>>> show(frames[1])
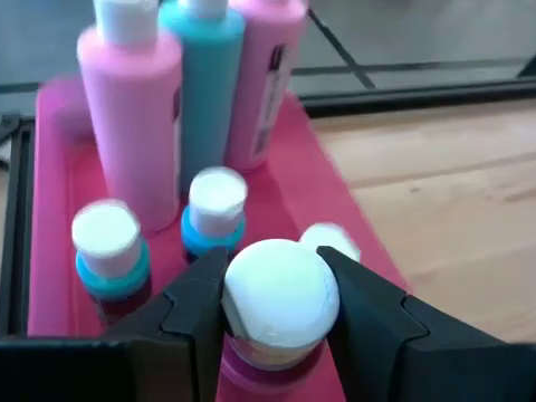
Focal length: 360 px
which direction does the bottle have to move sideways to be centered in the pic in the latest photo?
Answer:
right
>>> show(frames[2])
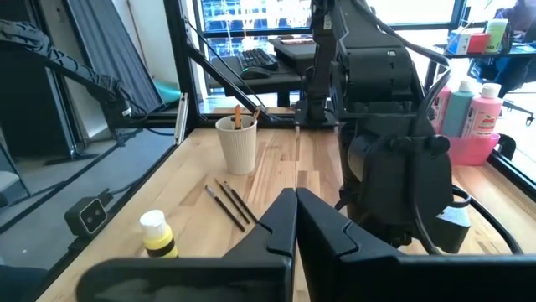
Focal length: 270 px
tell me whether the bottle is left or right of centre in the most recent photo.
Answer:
right
